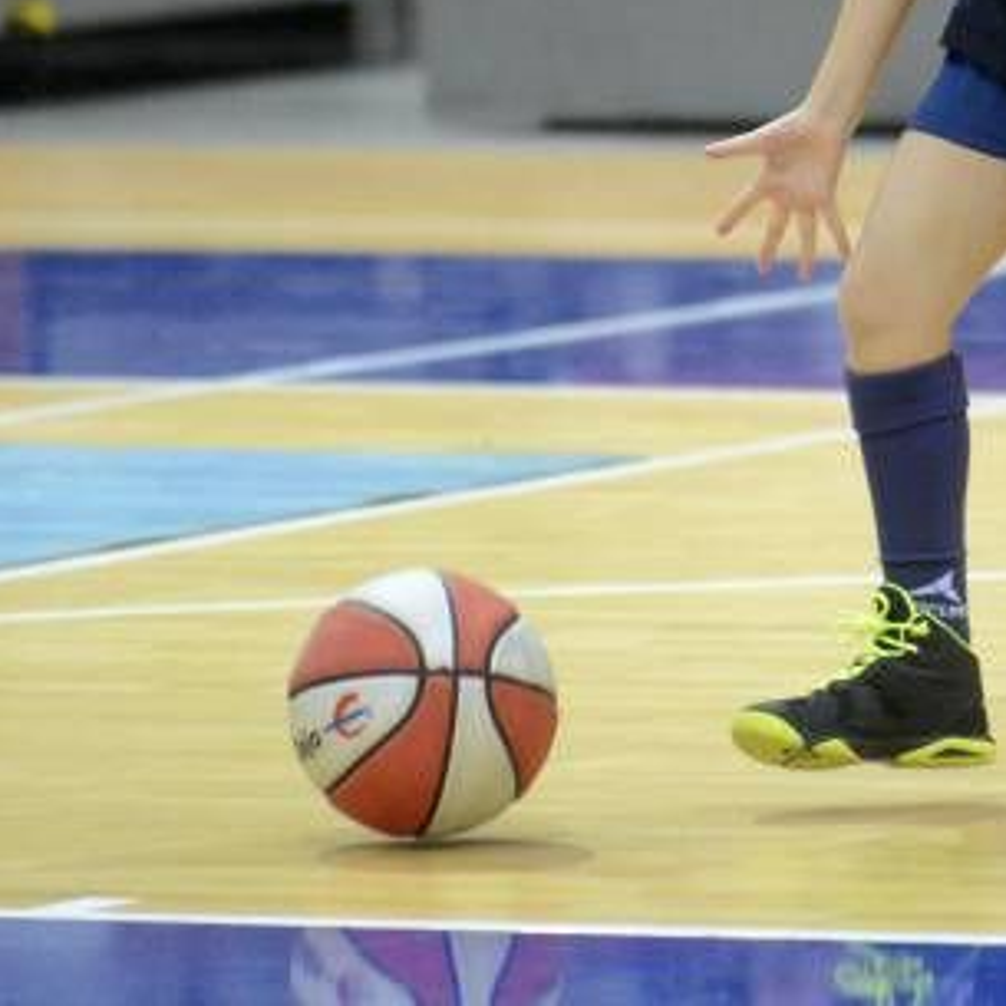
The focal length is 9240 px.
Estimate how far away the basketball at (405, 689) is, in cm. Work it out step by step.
Endpoints: (286, 704), (560, 706)
Real span: about 27.9 cm
Span in pixels = sqrt((560 - 286)^2 + (706 - 704)^2) = 274 px
Distance from the camera = focal length * real span / span in pixels = 9240 * 27.9 / 274 = 940.9 cm
